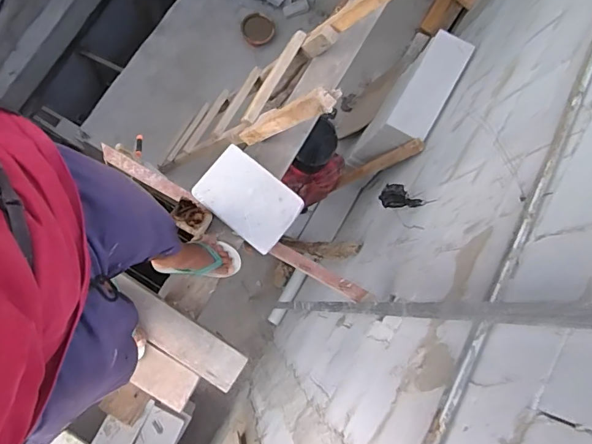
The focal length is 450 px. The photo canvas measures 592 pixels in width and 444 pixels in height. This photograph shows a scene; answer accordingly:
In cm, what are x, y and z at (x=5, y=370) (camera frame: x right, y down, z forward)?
(-17.8, 9.1, 25.9)

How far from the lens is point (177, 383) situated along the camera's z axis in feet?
4.091

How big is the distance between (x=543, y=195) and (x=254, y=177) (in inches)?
28.11

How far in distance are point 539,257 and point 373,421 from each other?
0.532 metres

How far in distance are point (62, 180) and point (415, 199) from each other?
149.3cm

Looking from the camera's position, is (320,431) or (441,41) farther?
(441,41)

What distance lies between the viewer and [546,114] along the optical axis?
1.252 m

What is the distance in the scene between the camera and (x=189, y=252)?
129.0 cm

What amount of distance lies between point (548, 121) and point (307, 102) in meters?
0.638

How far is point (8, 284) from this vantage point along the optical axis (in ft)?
1.006

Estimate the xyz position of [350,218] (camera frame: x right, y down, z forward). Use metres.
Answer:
(0.326, -0.026, 2.886)

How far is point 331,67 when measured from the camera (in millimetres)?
1488

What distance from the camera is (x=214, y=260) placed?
1.329 m

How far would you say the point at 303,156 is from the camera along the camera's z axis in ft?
5.981

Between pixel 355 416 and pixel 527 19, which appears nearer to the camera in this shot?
pixel 355 416

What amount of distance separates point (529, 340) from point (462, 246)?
0.460 meters

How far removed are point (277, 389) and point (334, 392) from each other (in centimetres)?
72.9

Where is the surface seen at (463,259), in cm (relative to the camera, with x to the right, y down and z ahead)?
(40.7, 9.1, 119.1)

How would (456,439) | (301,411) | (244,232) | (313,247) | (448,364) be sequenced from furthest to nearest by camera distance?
1. (313,247)
2. (301,411)
3. (244,232)
4. (448,364)
5. (456,439)

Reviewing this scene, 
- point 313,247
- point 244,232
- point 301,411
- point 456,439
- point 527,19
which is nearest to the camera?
point 456,439

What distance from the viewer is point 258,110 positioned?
1.415m

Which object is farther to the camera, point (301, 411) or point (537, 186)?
point (301, 411)

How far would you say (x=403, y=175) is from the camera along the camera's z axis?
7.252 ft
